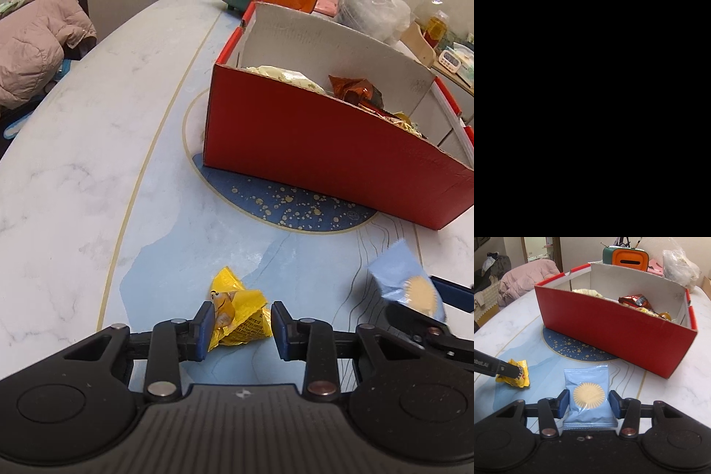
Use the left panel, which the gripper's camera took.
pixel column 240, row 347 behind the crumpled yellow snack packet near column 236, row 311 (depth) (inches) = 1.5
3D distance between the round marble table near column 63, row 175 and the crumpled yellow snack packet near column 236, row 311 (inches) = 8.2
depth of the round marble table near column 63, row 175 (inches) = 8.7
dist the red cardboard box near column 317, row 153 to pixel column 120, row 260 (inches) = 6.9
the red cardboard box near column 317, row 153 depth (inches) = 8.0
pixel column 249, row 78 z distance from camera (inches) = 6.0
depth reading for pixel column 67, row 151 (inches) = 9.2
